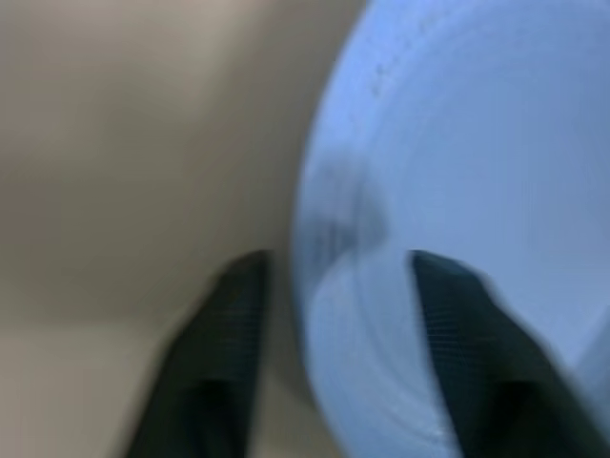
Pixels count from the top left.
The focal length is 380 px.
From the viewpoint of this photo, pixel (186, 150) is 9.3 cm away.
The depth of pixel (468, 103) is 11.9 cm.
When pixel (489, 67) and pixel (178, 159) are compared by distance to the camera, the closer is pixel (178, 159).
